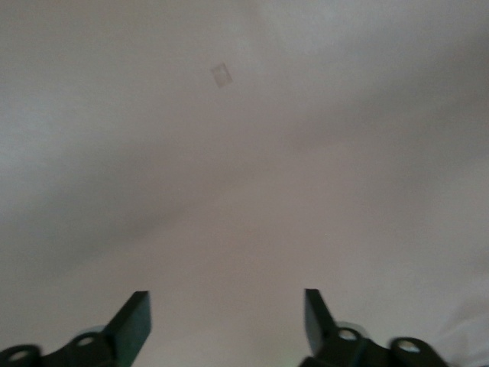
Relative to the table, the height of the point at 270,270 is 0.00 meters.
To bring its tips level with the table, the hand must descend 0.33 meters.
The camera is 0.47 meters above the table.
